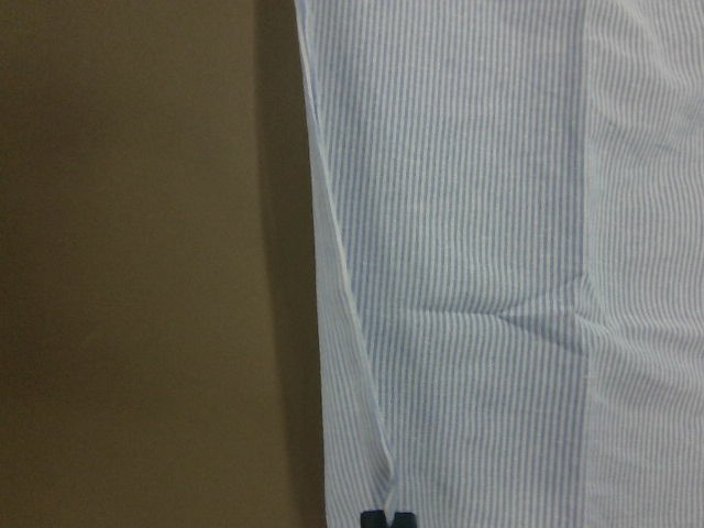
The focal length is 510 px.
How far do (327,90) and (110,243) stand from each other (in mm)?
97

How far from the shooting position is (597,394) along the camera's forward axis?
0.658ft

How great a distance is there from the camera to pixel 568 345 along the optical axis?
19.9cm

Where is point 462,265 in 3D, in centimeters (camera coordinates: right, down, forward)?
(4.2, -0.1, 19.7)

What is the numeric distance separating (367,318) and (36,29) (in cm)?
15.8

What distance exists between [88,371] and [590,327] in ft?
0.611

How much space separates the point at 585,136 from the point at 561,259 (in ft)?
0.171

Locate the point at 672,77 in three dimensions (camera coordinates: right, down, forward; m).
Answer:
(0.139, -0.082, 0.221)

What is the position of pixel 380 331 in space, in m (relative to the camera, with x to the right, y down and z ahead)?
(0.010, 0.024, 0.191)

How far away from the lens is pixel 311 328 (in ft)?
0.614

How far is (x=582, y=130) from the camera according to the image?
0.211 meters

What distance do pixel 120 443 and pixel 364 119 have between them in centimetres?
14.6

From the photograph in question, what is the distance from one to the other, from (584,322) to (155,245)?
0.542 feet

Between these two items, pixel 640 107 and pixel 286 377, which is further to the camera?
pixel 640 107

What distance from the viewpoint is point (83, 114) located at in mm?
181

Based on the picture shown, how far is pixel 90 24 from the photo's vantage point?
18.5 cm

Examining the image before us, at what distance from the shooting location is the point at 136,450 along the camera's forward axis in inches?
6.85

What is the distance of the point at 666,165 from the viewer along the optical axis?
8.57 inches

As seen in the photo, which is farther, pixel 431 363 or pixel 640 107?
pixel 640 107

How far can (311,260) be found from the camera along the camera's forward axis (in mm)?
190
